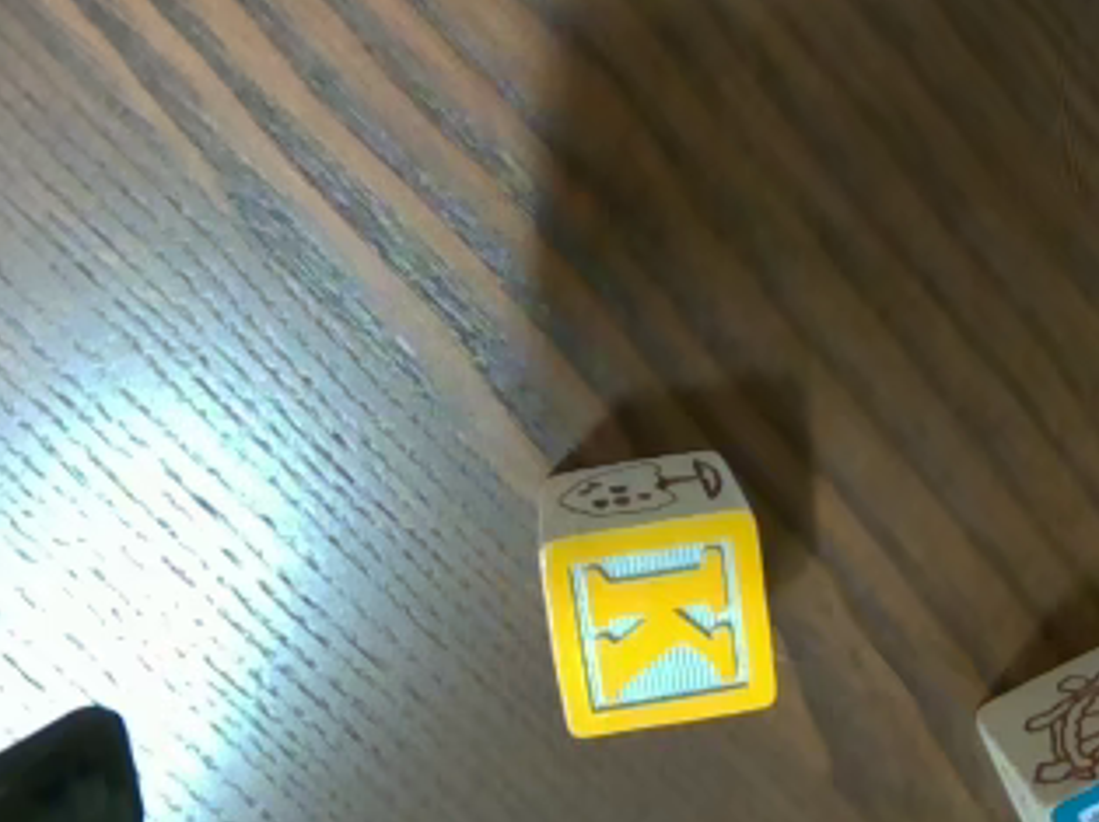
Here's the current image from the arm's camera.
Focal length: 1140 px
**Printing this photo line by line beginning at the top, would the white cube at pixel (1055, 725) start printing later than the wooden cube at pixel (652, 561)?**
yes

**To get the white cube at pixel (1055, 725) sliding away from the wooden cube at pixel (652, 561), which side of it do I hit, left or right, camera view?**
left

**If the white cube at pixel (1055, 725) were pushed sideways until it fit snugly against the wooden cube at pixel (652, 561), which way would it travel in the photo, right or left?**
left

**If the photo is cropped starting at the upper edge, would the white cube at pixel (1055, 725) be removed before the wooden cube at pixel (652, 561)?**
no

